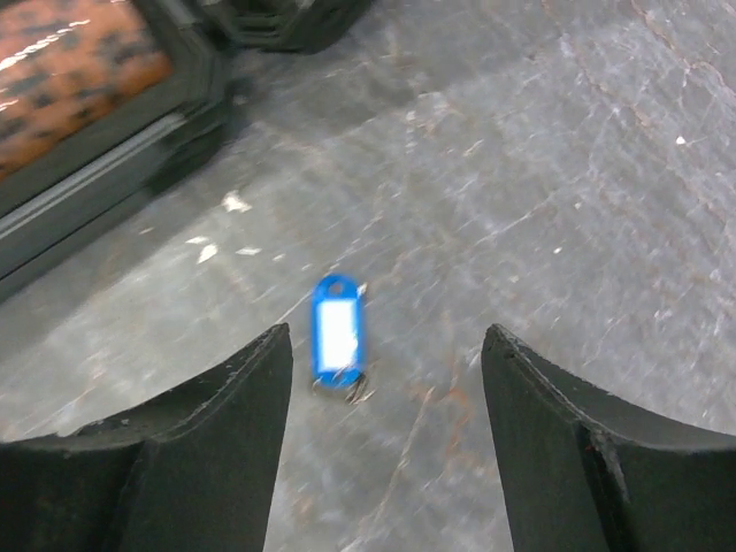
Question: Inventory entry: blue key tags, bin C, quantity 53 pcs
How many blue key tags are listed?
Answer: 53 pcs

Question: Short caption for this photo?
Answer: Blue tag on a worn grey floor

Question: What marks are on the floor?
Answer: The grey floor has pale scuffs, thin crack-like lines and some brownish stains.

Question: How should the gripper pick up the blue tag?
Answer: Gently, by its long sides

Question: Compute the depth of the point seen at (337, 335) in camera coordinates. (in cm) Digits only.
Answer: 21.7

